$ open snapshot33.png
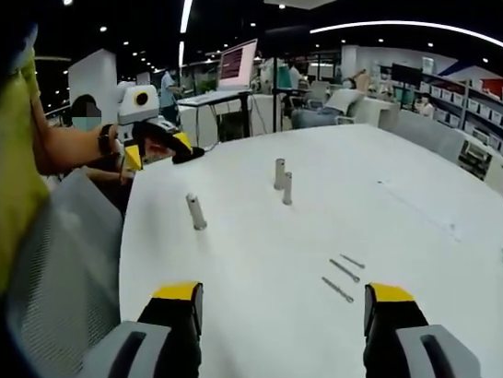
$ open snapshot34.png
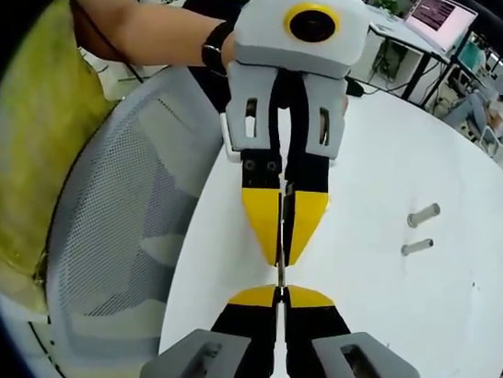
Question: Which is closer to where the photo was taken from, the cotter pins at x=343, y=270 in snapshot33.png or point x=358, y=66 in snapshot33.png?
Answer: cotter pins at x=343, y=270 in snapshot33.png

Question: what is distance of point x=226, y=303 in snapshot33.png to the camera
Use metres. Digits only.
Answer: 0.205

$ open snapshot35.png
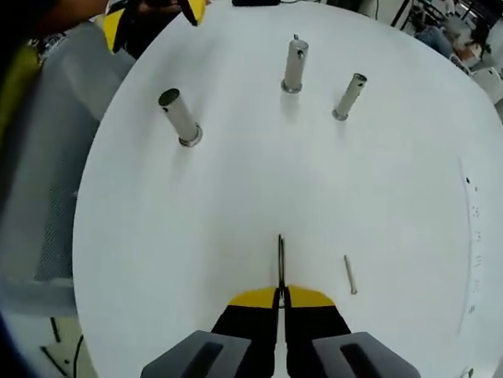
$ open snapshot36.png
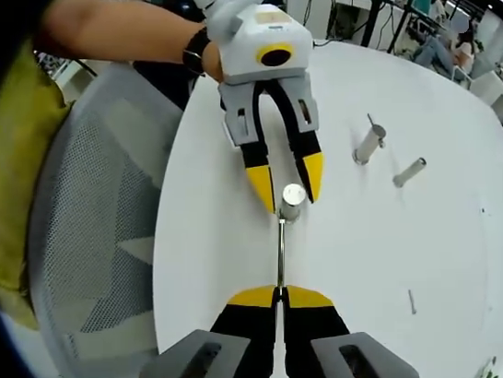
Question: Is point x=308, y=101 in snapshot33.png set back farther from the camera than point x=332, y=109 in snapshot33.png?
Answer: yes

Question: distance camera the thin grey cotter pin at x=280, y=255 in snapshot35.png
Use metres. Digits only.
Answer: 0.156

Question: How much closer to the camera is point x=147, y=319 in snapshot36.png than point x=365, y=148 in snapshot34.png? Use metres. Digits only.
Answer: 0.099

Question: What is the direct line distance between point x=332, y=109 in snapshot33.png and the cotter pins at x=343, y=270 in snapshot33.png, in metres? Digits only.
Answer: 2.225

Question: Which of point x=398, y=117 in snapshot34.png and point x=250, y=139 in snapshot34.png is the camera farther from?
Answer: point x=398, y=117 in snapshot34.png

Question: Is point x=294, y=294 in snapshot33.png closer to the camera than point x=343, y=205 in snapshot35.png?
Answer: no

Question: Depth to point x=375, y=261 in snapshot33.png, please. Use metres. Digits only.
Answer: 0.227

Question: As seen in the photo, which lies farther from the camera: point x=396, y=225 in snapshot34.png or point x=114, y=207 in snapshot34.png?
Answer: point x=396, y=225 in snapshot34.png

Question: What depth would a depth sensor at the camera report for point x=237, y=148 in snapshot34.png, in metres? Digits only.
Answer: 0.107

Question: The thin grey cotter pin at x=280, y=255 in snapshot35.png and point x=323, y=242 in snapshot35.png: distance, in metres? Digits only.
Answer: 0.041

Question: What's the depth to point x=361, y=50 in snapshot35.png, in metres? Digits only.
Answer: 0.242

